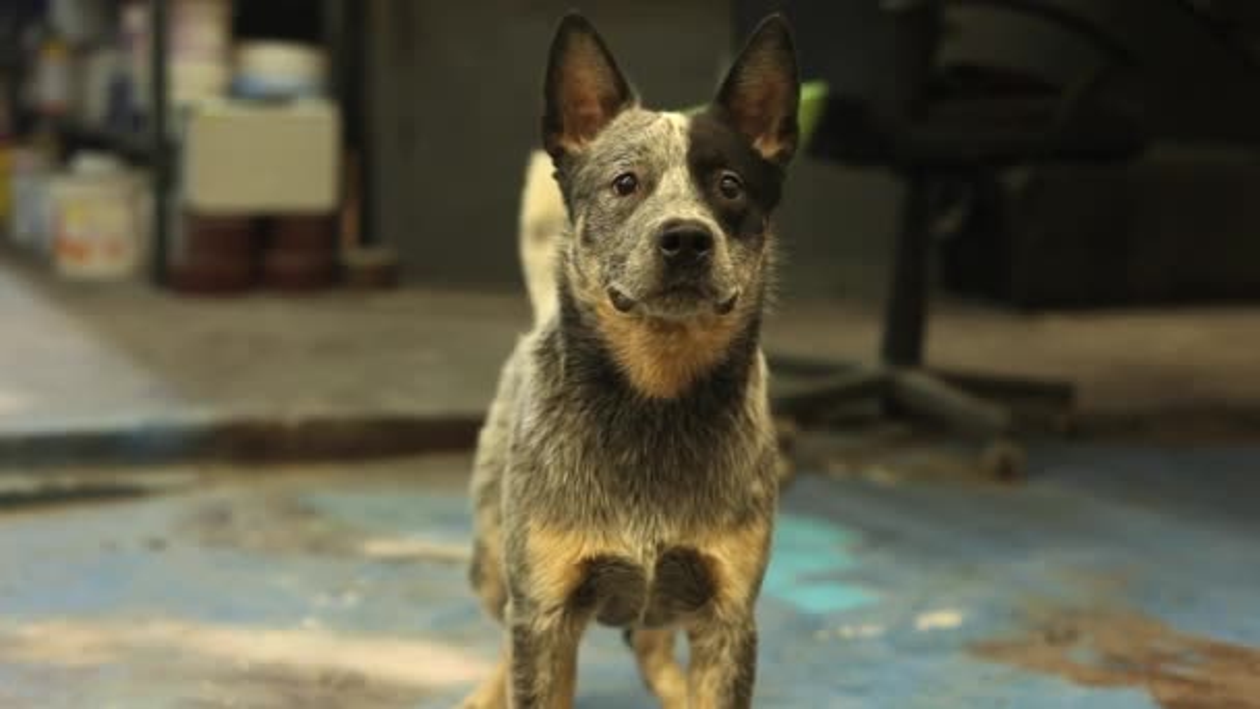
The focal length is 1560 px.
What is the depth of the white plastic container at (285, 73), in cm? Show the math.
Edge pixels: (232, 69), (328, 70)
Actual span ≈ 29.9 cm
Apparent span = √((328 − 232)² + (70 − 69)²) = 96 px
Distance from the camera = focal length × actual span ÷ apparent span = 1560 × 29.9 ÷ 96 = 485.9 cm
